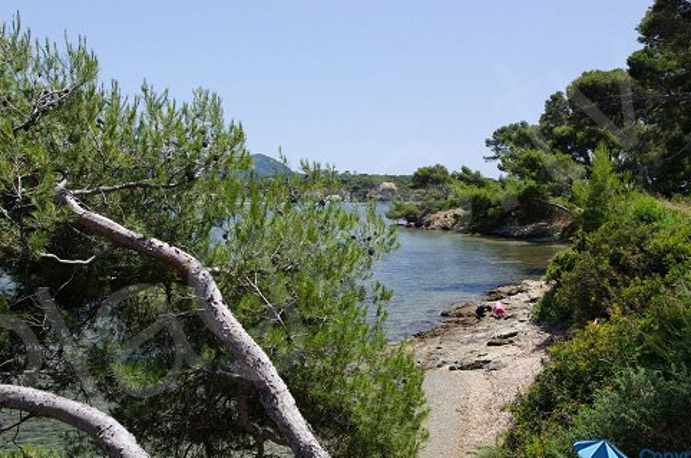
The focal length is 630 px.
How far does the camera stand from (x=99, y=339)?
23.1 ft

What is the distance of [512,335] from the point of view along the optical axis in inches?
748

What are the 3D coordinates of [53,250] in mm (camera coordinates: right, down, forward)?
(-3266, 241, 7035)

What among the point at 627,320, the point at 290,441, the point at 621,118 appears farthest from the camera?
the point at 621,118

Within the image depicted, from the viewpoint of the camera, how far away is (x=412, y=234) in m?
65.2

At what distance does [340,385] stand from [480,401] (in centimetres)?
789

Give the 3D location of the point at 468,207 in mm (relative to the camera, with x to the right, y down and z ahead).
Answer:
(12777, -2228, 66407)

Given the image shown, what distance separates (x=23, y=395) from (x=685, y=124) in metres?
32.6

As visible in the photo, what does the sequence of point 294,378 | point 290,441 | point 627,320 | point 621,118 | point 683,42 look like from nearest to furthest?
1. point 290,441
2. point 294,378
3. point 627,320
4. point 683,42
5. point 621,118

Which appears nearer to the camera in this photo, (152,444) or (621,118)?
(152,444)

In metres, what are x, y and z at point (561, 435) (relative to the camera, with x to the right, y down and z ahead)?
(2.43, 2.33, 7.13)

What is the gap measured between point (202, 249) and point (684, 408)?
5.29 meters

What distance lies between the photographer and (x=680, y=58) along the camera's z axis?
23.3 meters

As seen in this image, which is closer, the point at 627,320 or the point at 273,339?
the point at 273,339

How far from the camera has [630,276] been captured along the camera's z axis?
44.3ft

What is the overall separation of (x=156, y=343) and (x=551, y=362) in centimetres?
630

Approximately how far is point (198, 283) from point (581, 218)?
16.6 m

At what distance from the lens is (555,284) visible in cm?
2020

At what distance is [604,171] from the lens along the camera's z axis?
799 inches

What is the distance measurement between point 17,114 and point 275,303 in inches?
136

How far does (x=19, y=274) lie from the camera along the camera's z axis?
6980mm

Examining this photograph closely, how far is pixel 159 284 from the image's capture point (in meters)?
7.58

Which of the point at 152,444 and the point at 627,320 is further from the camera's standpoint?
the point at 627,320
